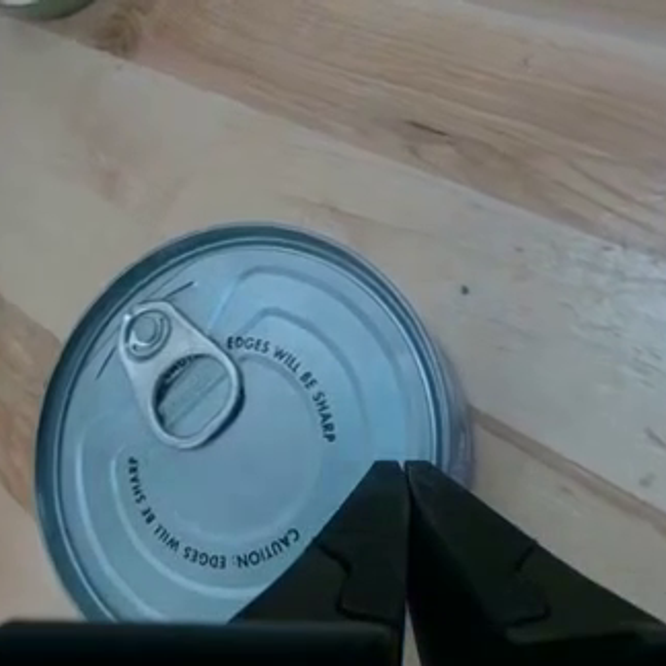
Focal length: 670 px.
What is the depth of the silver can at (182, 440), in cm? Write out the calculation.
Real size ~ 8.5 cm
Opposite edges: (40, 521), (410, 311)
Size in the image = sqrt((410 - 40)**2 + (521 - 311)**2) = 425 px
Depth = focal length * real size / size in the image = 670 * 8.5 / 425 = 13.4 cm
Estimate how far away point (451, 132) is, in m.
0.161
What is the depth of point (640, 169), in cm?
14.0
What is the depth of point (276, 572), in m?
0.118
